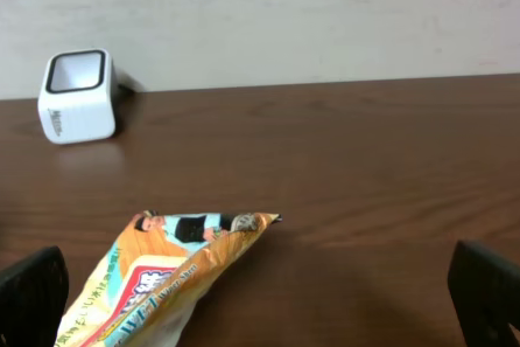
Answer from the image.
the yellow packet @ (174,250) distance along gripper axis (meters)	0.129
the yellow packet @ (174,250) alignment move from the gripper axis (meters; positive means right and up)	-0.053, -0.100
